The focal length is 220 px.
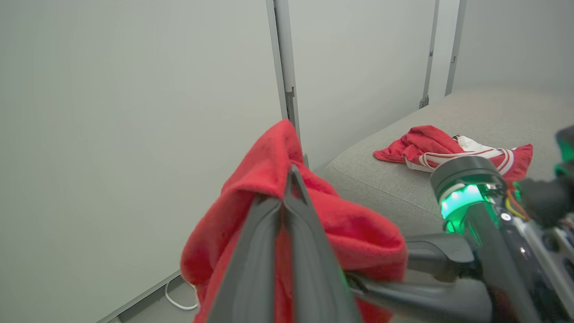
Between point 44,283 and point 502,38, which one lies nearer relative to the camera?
point 44,283

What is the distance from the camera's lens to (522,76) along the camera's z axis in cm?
97.5

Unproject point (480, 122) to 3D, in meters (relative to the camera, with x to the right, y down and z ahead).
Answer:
(0.578, -0.117, 0.645)

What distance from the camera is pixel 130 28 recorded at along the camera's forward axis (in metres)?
0.447

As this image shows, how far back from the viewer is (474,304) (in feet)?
0.299

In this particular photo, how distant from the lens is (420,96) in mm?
1402

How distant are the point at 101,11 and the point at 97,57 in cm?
8.7

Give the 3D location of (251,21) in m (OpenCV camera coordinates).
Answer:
(-0.097, -0.388, 0.603)

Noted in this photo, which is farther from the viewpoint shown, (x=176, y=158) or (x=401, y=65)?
(x=401, y=65)

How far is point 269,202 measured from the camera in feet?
0.269

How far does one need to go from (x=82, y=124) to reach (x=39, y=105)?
0.240 ft

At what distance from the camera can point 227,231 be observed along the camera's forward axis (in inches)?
3.93

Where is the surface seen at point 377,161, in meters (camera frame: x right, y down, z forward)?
(0.224, -0.001, 0.555)

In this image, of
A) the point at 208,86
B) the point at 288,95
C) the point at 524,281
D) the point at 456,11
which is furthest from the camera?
the point at 456,11

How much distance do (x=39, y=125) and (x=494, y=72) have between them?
1693 millimetres

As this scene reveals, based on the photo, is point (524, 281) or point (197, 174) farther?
point (197, 174)

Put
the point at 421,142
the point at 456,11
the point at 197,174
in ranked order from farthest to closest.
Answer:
the point at 456,11
the point at 197,174
the point at 421,142

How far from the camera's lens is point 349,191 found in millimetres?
546

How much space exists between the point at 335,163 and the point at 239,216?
0.555 m

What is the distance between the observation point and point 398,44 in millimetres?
1075

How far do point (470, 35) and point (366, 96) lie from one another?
2.203 feet

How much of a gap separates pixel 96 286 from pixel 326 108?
916mm

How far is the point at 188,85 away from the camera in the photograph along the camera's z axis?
1.828 ft
